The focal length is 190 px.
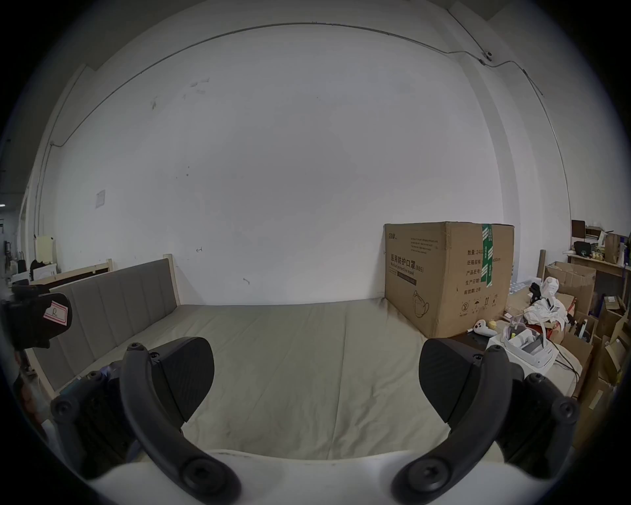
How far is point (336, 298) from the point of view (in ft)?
3.96

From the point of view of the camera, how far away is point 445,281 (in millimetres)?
593

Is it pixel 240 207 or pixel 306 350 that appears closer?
pixel 306 350

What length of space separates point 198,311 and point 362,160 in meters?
1.46

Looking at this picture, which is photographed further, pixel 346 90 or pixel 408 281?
pixel 346 90

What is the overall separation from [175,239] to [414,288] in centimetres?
153.3

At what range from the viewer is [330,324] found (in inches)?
34.86

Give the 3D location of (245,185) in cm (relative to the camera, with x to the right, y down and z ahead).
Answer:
(-44.3, -43.0, 109.6)

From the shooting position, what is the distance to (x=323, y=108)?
1.06 meters

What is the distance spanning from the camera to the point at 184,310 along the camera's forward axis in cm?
102.2

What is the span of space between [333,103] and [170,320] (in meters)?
1.79

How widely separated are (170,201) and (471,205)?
92.84 inches

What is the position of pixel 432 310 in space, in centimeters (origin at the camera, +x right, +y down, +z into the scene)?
(48.8, 23.8, 66.2)

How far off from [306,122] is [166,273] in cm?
140.5

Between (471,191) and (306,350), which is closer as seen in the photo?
(306,350)

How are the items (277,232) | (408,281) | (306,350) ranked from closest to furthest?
(306,350), (408,281), (277,232)

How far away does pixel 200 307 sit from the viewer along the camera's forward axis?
1.08 meters

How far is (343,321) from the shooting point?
90.3cm

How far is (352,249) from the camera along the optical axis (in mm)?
1179

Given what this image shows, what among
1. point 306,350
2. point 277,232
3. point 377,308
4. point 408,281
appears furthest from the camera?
point 277,232

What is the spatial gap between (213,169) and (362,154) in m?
1.01

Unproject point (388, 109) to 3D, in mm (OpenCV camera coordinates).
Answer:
(548, -1080, 1063)

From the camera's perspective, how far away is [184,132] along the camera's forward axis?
1007 millimetres
